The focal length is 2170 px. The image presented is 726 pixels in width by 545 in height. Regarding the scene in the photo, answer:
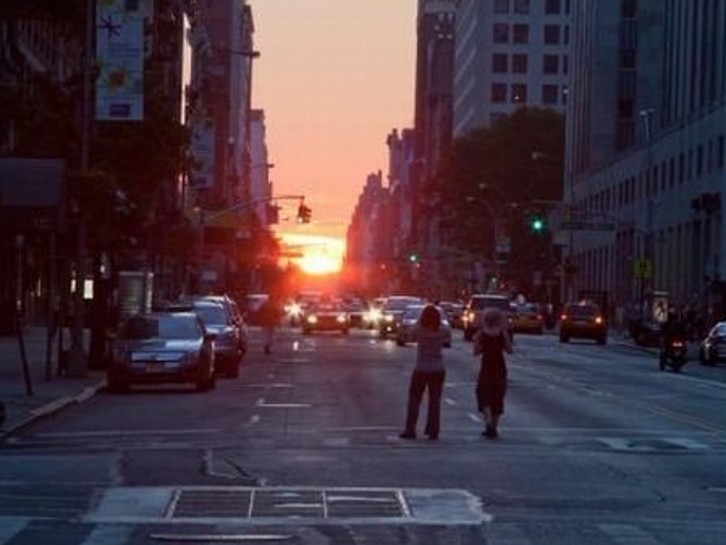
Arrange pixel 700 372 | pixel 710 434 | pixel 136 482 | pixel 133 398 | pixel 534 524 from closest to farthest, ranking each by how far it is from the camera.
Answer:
pixel 534 524 → pixel 136 482 → pixel 710 434 → pixel 133 398 → pixel 700 372

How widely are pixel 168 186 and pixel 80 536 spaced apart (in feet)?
197

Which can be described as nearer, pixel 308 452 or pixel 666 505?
pixel 666 505

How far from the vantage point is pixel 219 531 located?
651 inches

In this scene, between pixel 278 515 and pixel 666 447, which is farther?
pixel 666 447

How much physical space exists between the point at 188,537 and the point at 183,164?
3574cm

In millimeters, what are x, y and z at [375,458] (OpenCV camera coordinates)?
(141, 2030, 23725)

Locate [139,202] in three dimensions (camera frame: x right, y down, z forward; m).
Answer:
(-5.13, -1.60, 49.83)

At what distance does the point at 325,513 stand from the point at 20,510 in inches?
101

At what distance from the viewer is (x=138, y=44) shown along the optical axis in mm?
43333

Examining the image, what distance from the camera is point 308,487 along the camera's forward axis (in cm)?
2010

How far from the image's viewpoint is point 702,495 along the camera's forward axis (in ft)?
65.9

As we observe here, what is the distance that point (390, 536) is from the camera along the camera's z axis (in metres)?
16.2

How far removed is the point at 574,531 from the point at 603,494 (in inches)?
130

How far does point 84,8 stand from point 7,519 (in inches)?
1161

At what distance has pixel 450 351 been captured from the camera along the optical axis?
232 feet

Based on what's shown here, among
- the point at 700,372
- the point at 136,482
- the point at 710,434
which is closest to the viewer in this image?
the point at 136,482

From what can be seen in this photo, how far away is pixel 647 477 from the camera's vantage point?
862 inches

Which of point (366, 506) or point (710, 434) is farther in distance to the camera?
point (710, 434)

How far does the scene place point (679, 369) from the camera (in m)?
61.7

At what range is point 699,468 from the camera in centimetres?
2338

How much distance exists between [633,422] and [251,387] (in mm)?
12138

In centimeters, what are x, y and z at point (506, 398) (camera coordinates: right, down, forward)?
(257, 225, 3884)
